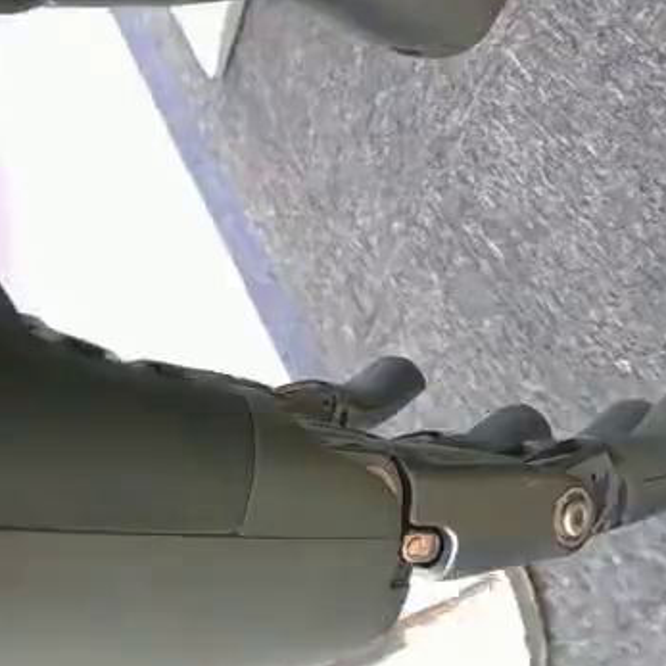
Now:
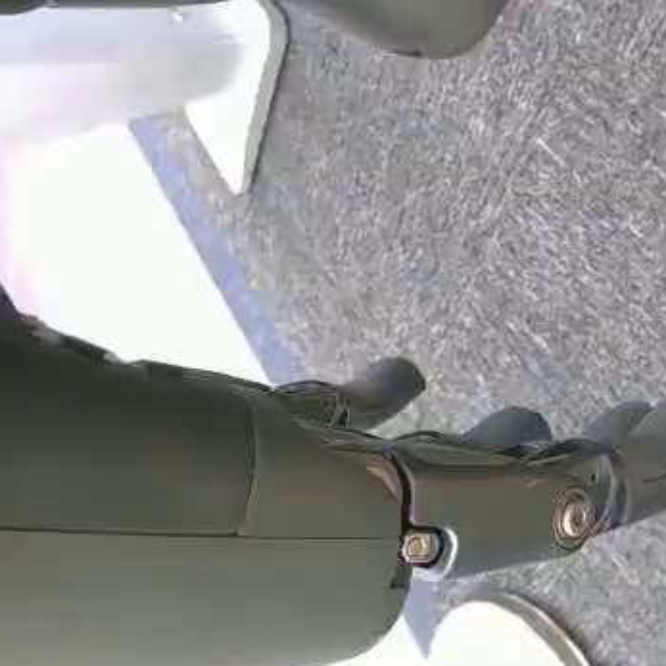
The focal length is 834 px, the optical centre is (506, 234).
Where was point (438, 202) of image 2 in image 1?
[407, 103]
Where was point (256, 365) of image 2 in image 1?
[224, 248]
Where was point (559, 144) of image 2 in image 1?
[527, 58]
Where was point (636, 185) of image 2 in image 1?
[595, 104]
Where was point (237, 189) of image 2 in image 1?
[211, 73]
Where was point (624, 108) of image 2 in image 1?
[592, 29]
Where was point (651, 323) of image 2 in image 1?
[598, 237]
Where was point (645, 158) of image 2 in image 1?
[607, 79]
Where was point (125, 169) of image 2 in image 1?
[100, 41]
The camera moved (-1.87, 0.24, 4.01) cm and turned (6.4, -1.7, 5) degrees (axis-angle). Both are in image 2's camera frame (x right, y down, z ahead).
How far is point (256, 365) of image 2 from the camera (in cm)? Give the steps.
In image 1: (224, 248)
Lens distortion: small
Without the rotation = (224, 248) rotated by (-6.4, 1.7, -5) degrees = (255, 365)
Parallax in x = 255 - 256 = -1 px, too small to triangulate
Depth by eye ≈ 150.1 cm
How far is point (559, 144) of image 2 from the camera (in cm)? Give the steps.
In image 1: (527, 58)
Lens distortion: small
Without the rotation = (527, 58) rotated by (-6.4, 1.7, -5) degrees = (540, 151)
Parallax in x = 540 - 559 = -19 px
Pixels from centre = 540 - 506 = 34 px
Depth = (focal length · move right - pixels from centre · move ahead) / parallax = (834 · (-1.87) - 34 · 4.01) / (-19) = (-1559.58 - 136.34) / (-19) = -1695.92 / (-19) = 89.3 cm
